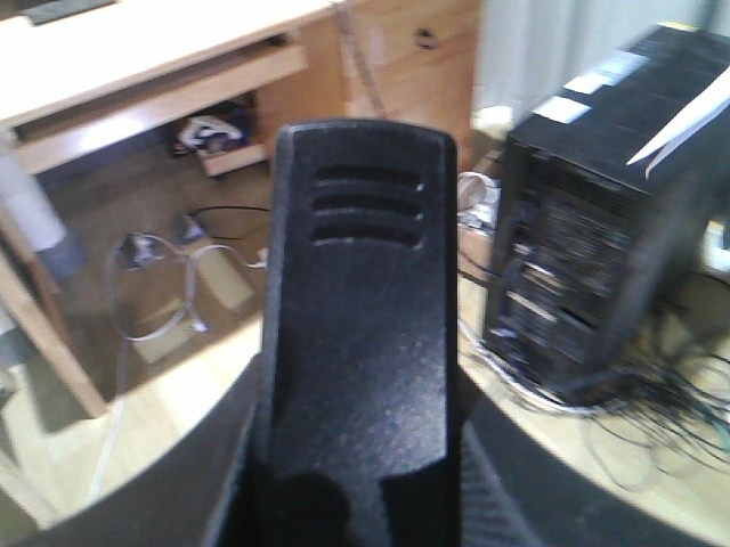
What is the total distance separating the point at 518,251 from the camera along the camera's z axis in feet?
3.484

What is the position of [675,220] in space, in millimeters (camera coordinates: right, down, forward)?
(563, -47, 981)

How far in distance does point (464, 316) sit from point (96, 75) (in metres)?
0.960

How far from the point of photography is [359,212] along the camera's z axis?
0.109 metres

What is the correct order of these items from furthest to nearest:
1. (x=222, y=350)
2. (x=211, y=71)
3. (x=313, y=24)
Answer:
(x=222, y=350) → (x=313, y=24) → (x=211, y=71)

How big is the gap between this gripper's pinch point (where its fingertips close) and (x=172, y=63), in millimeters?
904

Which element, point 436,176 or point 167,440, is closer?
point 436,176

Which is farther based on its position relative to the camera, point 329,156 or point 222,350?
point 222,350

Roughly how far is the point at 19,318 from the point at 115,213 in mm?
827

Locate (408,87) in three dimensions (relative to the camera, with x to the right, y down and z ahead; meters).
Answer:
(0.130, -0.368, 1.285)

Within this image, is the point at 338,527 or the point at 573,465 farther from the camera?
the point at 573,465

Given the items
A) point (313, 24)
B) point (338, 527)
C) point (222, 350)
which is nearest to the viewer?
point (338, 527)

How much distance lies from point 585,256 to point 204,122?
1.346 metres

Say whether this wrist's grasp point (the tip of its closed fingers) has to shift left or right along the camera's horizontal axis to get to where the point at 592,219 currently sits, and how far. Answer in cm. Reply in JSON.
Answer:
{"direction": "right", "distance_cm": 38.4}

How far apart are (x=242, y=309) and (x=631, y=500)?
0.964 meters

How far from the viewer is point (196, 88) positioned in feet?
3.153

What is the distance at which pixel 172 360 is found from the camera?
1.371m

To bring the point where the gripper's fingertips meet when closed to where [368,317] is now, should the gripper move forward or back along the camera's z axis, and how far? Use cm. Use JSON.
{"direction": "back", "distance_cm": 2.1}

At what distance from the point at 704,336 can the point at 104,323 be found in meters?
1.467

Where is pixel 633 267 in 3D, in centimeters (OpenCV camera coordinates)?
(46.3, 3.3, 92.7)

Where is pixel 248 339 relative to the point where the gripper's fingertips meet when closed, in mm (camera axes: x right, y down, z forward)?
(-260, 199, 1280)

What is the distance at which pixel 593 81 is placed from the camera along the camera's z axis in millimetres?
1037

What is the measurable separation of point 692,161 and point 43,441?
4.496 ft

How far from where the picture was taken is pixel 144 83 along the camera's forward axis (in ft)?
3.048

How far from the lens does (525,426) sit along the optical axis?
1173 millimetres

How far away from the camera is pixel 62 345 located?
1118mm

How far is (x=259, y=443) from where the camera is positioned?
0.097 meters
